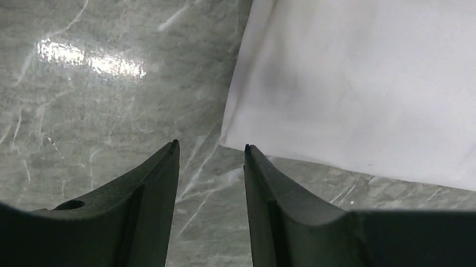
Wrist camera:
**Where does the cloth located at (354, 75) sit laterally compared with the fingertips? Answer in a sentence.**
The arm's lateral step to align the jaws with the cloth located at (354, 75) is 9.6 centimeters right.

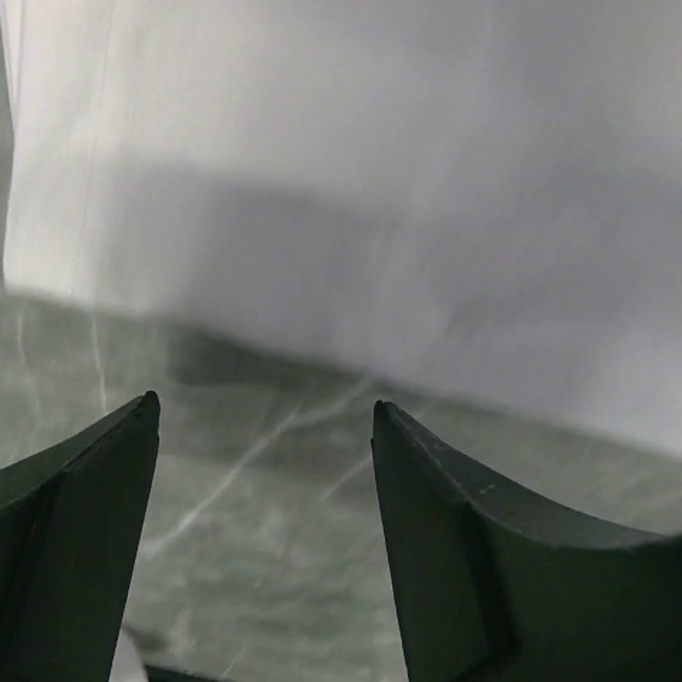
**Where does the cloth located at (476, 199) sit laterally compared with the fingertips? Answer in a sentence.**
The arm's lateral step to align the jaws with the cloth located at (476, 199) is 4.6 centimeters right.

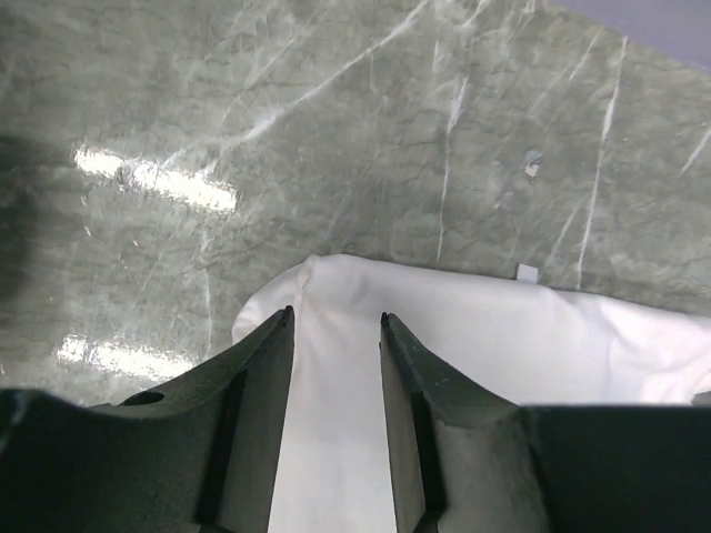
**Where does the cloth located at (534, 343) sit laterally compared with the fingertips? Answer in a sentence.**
The arm's lateral step to align the jaws with the cloth located at (534, 343) is 10.8 centimeters right.

